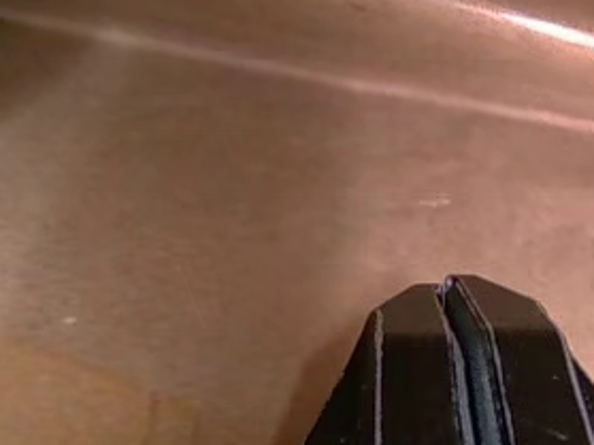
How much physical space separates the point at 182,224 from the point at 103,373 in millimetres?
27

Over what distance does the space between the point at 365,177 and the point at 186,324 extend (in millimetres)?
38

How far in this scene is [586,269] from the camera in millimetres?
116

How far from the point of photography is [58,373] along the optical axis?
0.091 meters

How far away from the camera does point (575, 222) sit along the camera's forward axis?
0.124 m

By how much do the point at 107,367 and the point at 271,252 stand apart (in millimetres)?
27

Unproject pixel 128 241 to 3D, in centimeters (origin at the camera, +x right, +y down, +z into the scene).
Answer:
(-2.1, 0.3, 10.8)

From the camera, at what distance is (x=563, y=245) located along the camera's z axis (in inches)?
4.70

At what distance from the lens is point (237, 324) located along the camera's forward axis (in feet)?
0.330

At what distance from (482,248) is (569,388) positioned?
50 millimetres

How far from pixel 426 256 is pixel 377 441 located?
50mm

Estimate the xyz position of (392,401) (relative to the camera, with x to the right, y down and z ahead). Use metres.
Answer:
(0.008, 0.015, 0.069)

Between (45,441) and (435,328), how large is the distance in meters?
0.040

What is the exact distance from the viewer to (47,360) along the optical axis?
0.303 feet

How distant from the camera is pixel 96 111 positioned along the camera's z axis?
0.128 meters

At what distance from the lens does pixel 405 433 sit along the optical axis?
0.065 meters

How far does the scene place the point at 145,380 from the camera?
0.092 metres

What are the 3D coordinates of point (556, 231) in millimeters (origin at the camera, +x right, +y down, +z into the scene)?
(39, 1, 122)
